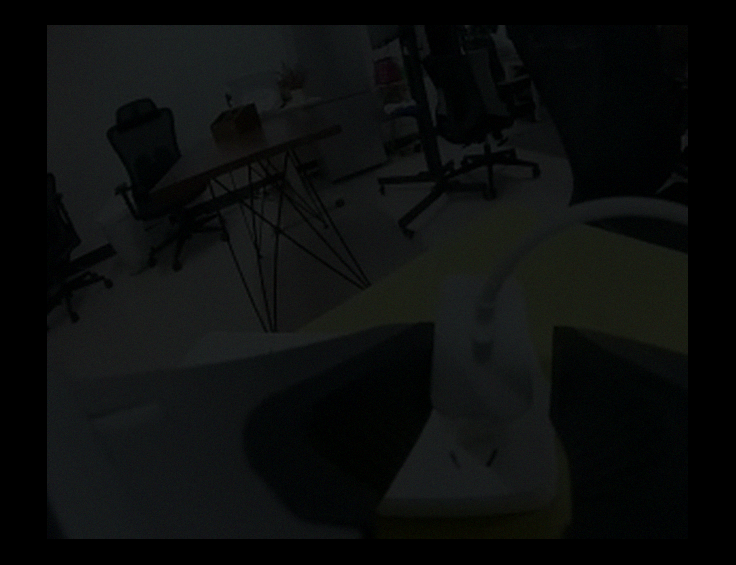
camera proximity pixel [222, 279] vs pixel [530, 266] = Pixel [530, 266]
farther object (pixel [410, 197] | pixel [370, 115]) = Pixel [370, 115]
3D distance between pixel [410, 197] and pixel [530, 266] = 195 cm
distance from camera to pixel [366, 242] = 182 cm
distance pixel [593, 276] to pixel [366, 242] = 165 cm
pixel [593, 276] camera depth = 19 cm
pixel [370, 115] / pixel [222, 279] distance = 165 cm
